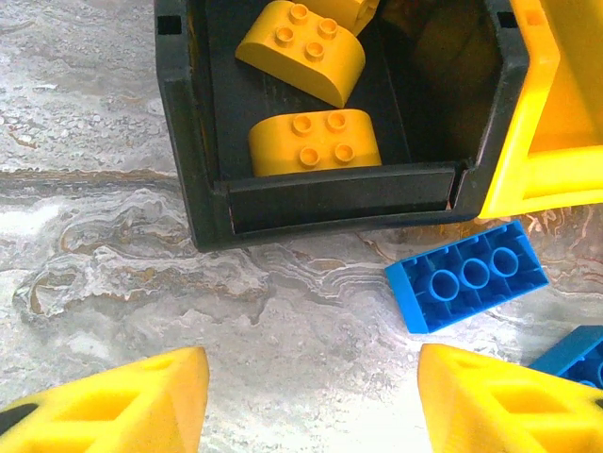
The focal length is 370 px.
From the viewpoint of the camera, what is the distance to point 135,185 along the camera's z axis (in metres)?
0.17

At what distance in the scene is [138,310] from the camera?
0.518ft

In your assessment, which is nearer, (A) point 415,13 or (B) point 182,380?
(B) point 182,380

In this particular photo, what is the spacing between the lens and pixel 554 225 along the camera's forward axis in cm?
20.0

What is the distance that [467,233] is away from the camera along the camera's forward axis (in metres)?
0.19

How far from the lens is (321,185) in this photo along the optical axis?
13.8 centimetres

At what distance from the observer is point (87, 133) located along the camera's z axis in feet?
0.58

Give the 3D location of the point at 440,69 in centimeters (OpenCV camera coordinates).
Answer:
(5.9, -6.9, 16.0)

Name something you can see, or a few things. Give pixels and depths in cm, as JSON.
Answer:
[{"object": "black plastic bin", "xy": [339, 193], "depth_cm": 14.2}]

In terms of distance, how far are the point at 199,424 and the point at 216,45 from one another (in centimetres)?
18.1

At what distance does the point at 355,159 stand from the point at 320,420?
11.4cm

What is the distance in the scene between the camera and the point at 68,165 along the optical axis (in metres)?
0.17

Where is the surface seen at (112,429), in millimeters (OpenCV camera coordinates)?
(-30, 31, 56)

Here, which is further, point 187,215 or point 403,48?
point 403,48

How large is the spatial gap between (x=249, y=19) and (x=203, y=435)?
0.21 m

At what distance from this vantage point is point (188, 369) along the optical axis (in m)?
0.08

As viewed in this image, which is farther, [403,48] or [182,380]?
[403,48]

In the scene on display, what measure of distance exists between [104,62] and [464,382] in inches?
8.31
